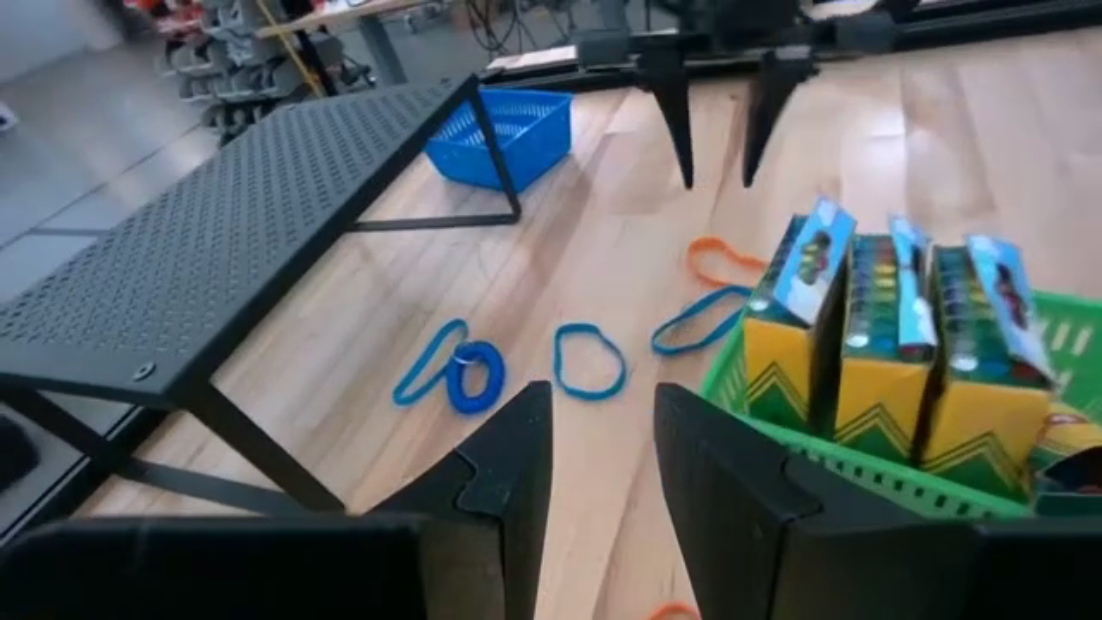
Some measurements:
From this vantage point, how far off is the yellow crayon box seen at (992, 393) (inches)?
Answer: about 6.9 inches
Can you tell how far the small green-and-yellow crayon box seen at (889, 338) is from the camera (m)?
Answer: about 0.196 metres
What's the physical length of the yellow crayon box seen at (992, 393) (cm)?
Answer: about 9.3 centimetres
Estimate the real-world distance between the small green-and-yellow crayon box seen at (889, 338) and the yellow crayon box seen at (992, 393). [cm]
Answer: about 3.4 centimetres
